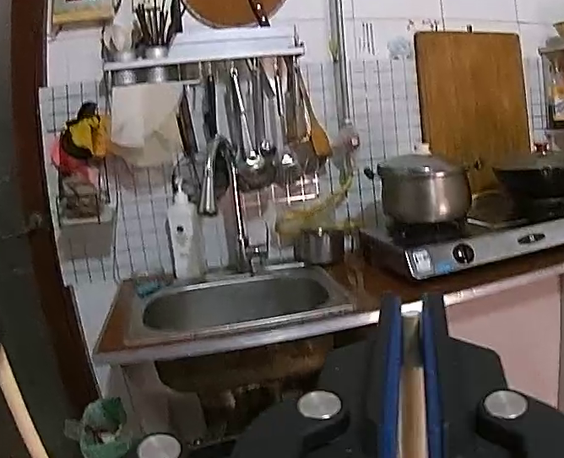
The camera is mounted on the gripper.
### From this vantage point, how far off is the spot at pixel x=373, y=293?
1.18 meters

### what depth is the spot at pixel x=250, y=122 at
1.46 meters

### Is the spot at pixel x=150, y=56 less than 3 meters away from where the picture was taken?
Yep

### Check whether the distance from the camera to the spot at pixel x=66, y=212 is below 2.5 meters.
Yep

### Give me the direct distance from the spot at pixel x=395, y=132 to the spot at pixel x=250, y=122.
0.49 meters

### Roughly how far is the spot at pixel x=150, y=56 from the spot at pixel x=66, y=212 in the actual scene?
0.48 meters

